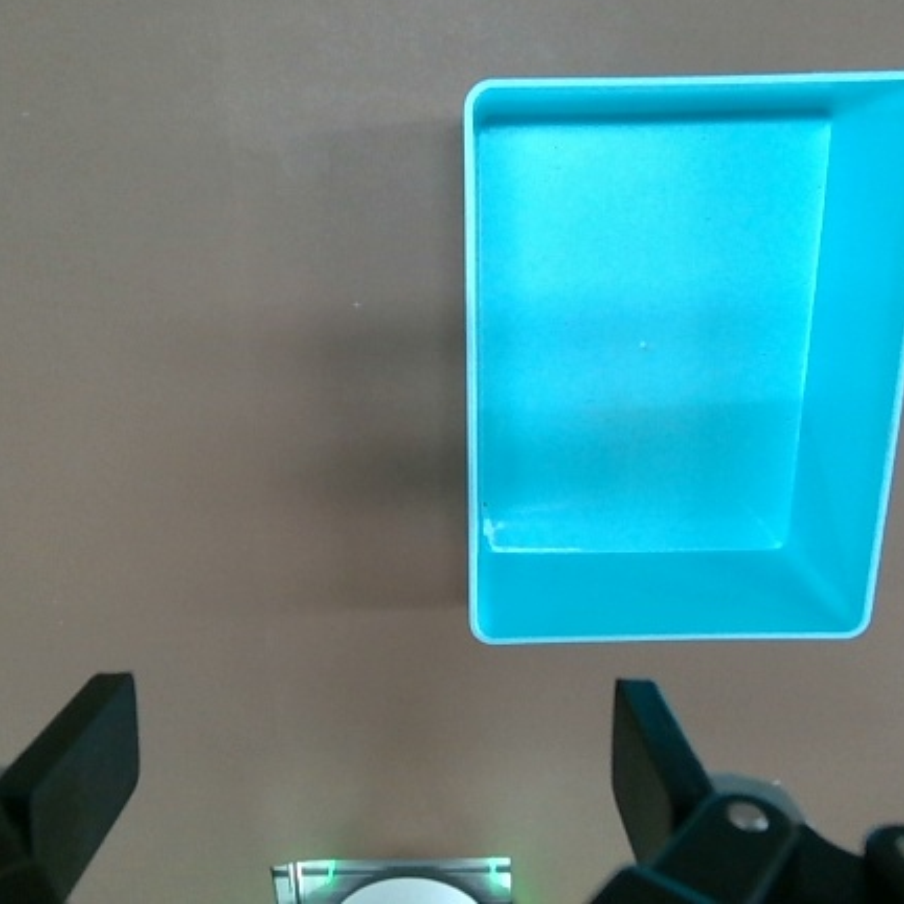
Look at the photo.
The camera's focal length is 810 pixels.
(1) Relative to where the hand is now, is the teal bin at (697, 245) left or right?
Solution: right
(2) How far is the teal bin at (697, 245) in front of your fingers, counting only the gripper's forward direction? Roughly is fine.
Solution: 37 centimetres
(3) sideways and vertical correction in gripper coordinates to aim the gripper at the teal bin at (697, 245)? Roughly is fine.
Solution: right: 18 centimetres / up: 12 centimetres
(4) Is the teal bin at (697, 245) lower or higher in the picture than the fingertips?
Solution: higher
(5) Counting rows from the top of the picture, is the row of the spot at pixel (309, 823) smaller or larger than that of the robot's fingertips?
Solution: larger
